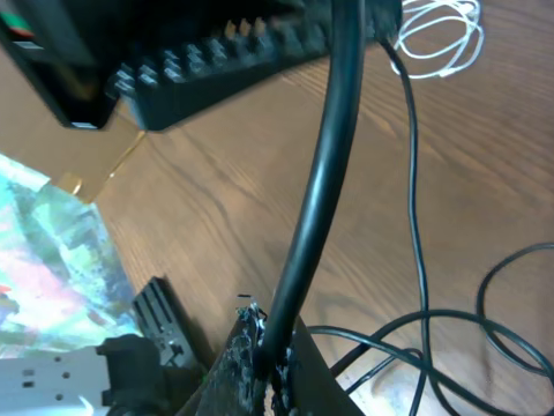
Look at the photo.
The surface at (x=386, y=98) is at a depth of 52.7 centimeters.
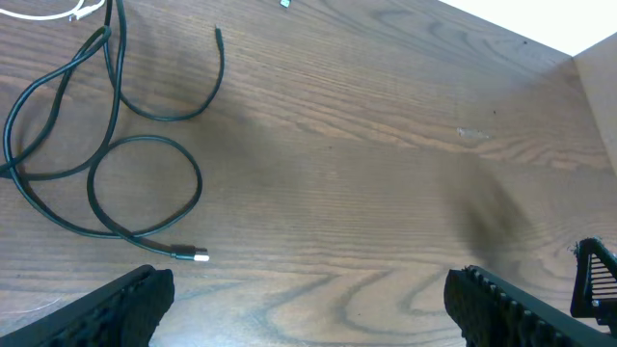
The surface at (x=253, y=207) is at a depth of 35.3 centimeters.
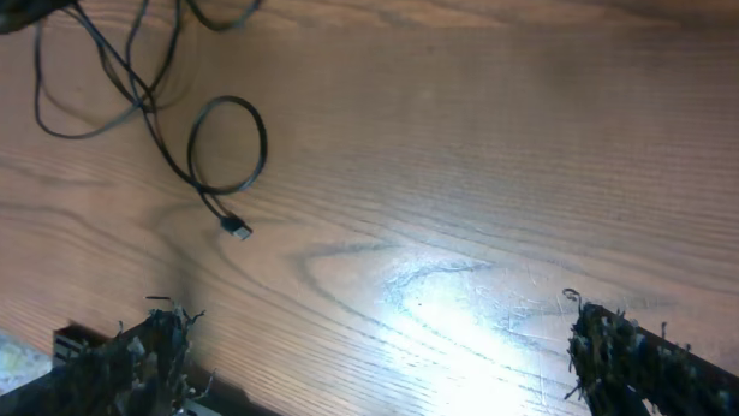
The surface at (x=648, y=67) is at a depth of 25.6 centimeters.
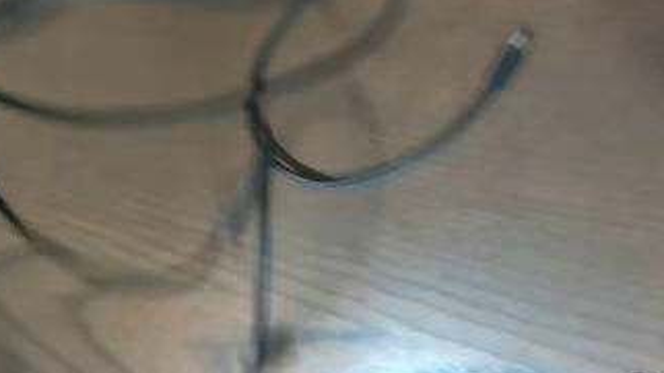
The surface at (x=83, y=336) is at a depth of 42.4 centimeters.
